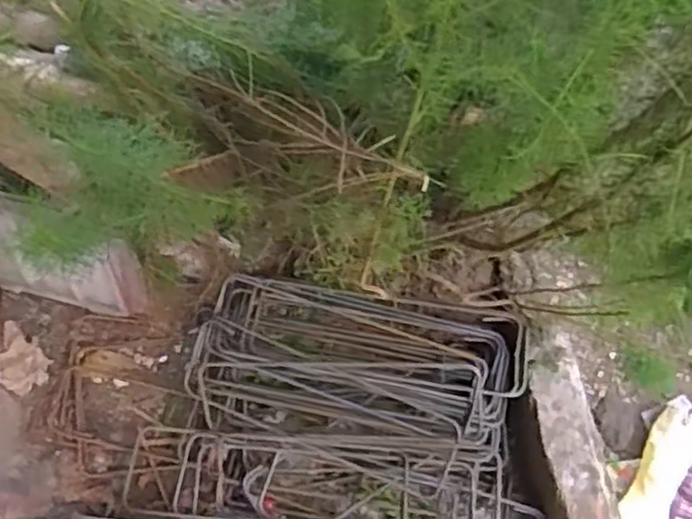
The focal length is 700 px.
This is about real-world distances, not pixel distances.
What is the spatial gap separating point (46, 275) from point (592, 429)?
1.020 metres

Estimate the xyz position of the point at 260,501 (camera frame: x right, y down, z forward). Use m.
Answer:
(-0.153, 0.434, 1.232)

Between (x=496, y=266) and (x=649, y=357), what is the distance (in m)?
0.318

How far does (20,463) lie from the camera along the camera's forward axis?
126.9 cm

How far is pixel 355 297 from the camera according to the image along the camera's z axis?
50.23 inches

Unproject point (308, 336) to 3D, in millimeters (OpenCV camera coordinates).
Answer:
(-74, 154, 1363)

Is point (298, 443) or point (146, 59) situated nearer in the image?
point (146, 59)

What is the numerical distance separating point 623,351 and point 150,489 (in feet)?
2.932

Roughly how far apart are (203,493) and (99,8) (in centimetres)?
86.6

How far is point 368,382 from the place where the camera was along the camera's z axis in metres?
1.312

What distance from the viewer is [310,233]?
1.246 meters

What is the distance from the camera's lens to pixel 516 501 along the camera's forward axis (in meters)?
1.239

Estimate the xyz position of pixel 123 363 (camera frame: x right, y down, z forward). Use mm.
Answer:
(-432, 205, 1337)

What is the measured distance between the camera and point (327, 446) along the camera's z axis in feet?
4.274

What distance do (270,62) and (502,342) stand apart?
643 millimetres

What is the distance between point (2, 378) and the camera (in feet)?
4.256

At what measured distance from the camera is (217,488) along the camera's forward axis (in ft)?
4.081

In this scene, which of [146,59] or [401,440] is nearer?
[146,59]

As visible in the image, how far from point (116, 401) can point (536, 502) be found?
0.790 metres

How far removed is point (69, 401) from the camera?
1.301 metres
